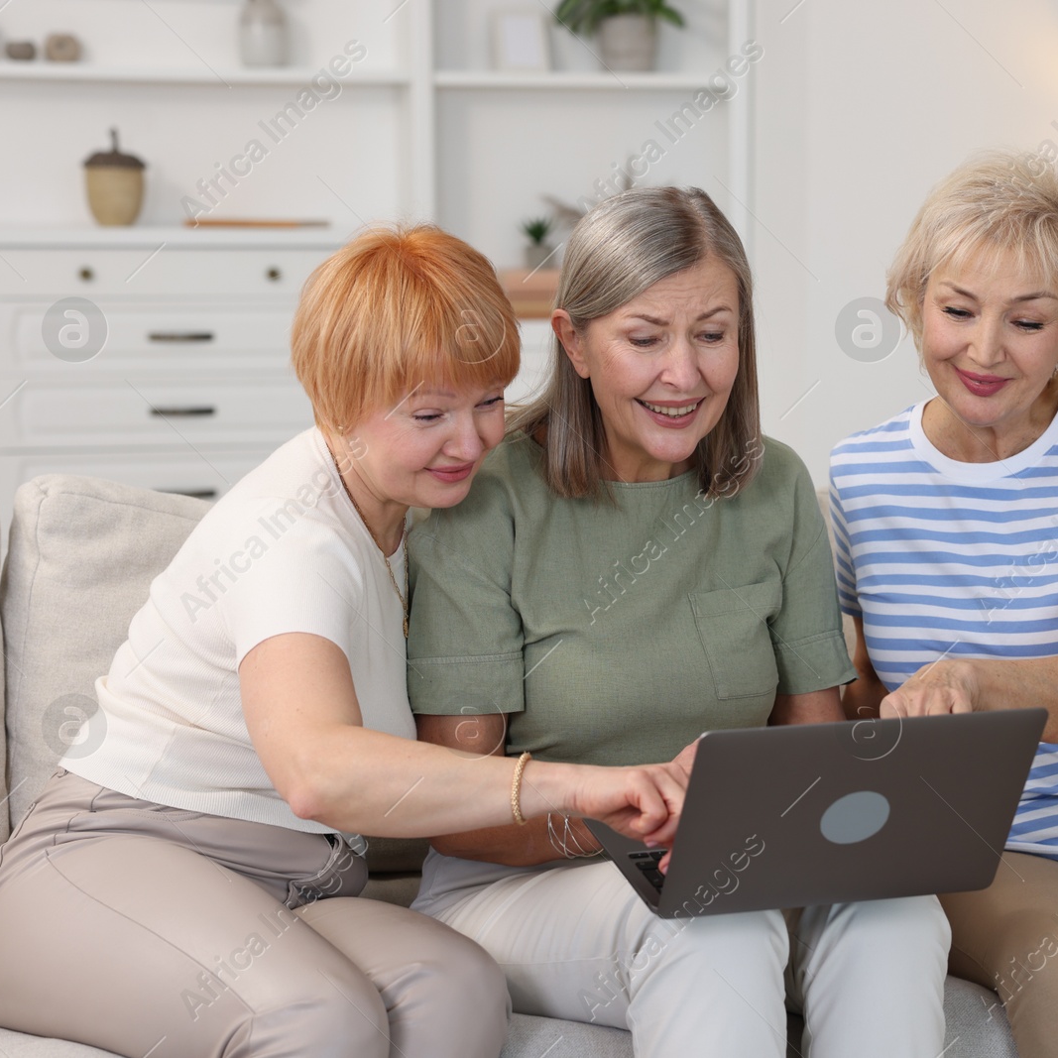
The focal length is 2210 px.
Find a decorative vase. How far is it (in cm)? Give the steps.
Pixel: (114, 184)
Endpoints: (114, 129), (115, 225)
Size in pixels = √((115 - 114)² + (225 - 129)²) = 96 px
Physical size ≈ 21.1 cm
Depth = focal length · physical size / size in pixels = 2210 · 21.1 / 96 = 485.7 cm
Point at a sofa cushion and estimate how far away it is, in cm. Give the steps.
Pixel: (75, 605)
Endpoints: (12, 820), (114, 484)
Size in pixels = √((114 - 12)² + (820 - 484)²) = 351 px
Physical size ≈ 38.3 cm
Depth = focal length · physical size / size in pixels = 2210 · 38.3 / 351 = 241.1 cm
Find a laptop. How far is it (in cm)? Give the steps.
Pixel: (839, 814)
Endpoints: (617, 862), (1029, 766)
Size in pixels = √((1029 - 617)² + (862 - 766)²) = 423 px
Physical size ≈ 37.6 cm
Depth = focal length · physical size / size in pixels = 2210 · 37.6 / 423 = 196.4 cm
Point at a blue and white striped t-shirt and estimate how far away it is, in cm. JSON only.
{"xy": [1031, 606], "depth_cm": 234.4}
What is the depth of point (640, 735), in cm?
228.0
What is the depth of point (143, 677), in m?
2.175
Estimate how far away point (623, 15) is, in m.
5.068
